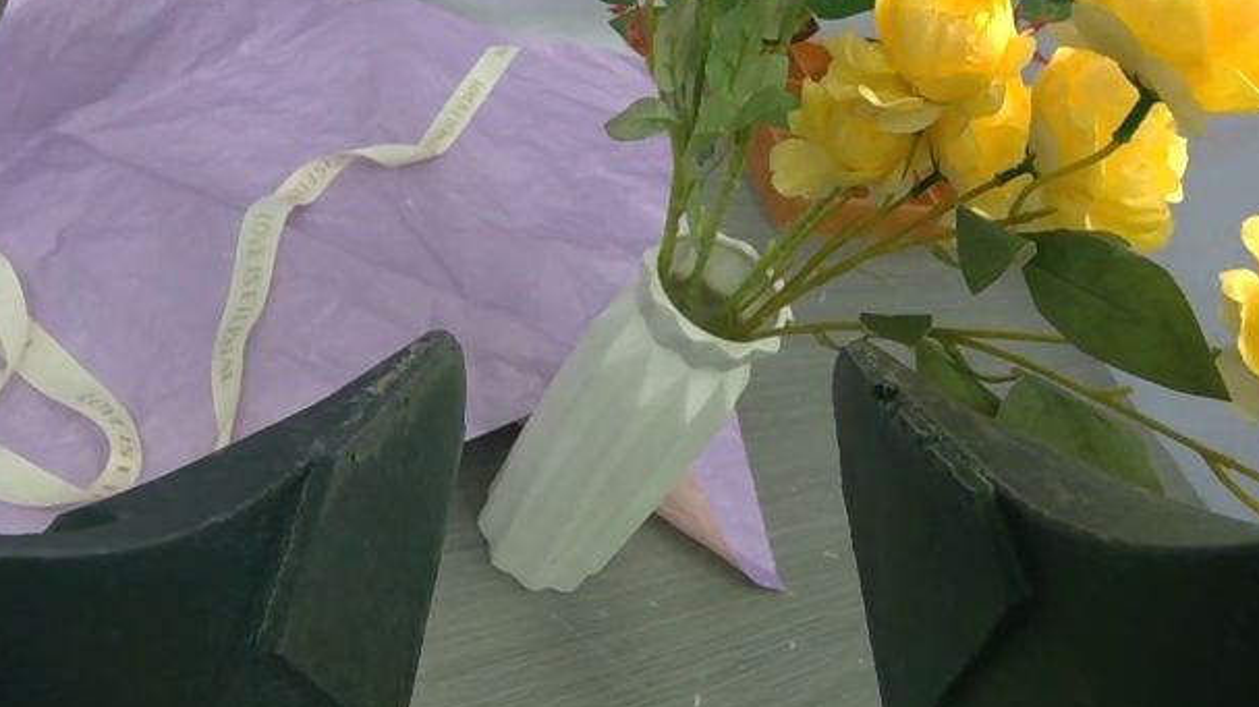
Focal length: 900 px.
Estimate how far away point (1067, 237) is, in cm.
23.6
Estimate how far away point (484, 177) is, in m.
0.715
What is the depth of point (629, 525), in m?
0.469
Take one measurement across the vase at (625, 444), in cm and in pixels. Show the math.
Actual size ≈ 7.8 cm
Edge pixels: (548, 388), (677, 482)
Size in the image = √((677 - 548)² + (482 - 388)²) = 160 px
